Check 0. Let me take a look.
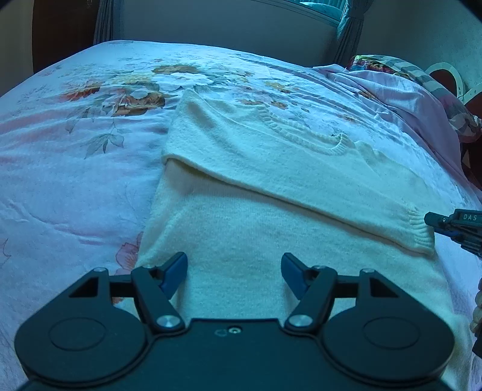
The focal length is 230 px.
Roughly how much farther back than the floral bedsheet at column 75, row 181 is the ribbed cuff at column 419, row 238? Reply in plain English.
Around 4.0 cm, I think.
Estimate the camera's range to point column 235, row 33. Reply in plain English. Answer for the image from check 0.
Estimated at 135.9 cm.
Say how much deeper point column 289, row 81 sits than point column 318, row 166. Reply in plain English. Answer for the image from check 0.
33.3 cm behind.
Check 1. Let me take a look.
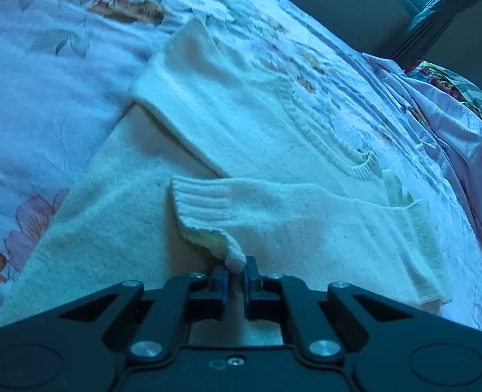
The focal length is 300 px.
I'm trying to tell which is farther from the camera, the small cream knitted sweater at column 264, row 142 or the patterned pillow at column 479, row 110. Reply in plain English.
The patterned pillow is the more distant one.
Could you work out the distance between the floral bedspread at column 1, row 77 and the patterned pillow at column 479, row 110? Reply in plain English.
I get 121.2 cm.
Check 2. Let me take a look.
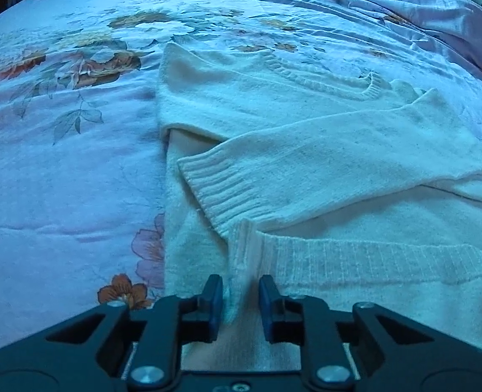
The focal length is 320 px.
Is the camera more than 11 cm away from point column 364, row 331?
Nope.
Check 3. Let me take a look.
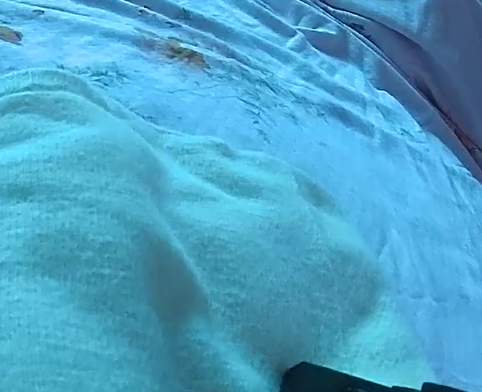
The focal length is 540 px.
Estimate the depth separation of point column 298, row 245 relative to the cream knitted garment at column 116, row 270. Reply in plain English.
8.3 cm more distance.
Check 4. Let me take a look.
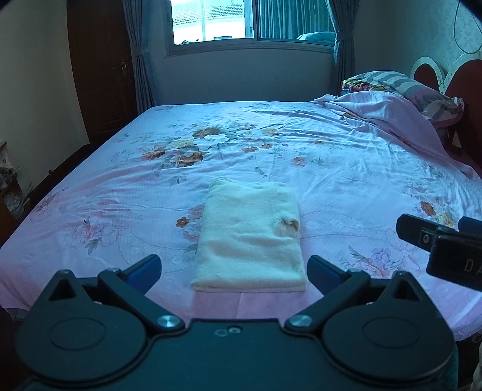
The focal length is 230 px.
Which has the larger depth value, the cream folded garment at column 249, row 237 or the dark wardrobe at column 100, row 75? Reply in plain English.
The dark wardrobe is more distant.
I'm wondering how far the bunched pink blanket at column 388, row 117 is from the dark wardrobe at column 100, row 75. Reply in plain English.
Roughly 266.6 cm in a straight line.
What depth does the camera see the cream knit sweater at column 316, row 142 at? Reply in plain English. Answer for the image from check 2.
That's 25.3 cm.
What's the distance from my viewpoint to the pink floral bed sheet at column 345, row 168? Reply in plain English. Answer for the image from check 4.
Roughly 62.9 cm from the viewpoint.
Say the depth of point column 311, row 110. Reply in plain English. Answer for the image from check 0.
The depth is 45.1 cm.
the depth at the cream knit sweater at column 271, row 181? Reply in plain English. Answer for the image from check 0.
Somewhere near 22.9 cm.
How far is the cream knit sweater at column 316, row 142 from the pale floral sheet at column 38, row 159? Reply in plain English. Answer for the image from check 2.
Just about 23.5 cm.
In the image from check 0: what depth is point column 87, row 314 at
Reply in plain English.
About 5.4 cm.
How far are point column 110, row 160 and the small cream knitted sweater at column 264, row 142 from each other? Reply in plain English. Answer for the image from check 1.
I'd say 13.6 cm.
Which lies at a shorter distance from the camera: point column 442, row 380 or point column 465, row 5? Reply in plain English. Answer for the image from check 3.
Point column 442, row 380 is the nearer one.
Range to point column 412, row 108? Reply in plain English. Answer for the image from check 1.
Estimated at 81.9 cm.
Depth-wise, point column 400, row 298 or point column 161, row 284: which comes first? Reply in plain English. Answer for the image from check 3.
It's point column 161, row 284.
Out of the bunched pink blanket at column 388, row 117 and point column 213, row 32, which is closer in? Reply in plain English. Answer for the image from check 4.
Pretty sure it's the bunched pink blanket at column 388, row 117.
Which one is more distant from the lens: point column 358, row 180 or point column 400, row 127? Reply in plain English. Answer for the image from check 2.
The more distant is point column 400, row 127.
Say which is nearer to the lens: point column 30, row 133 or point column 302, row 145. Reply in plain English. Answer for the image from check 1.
Looks like point column 30, row 133.
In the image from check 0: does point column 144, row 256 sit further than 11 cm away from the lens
Yep.
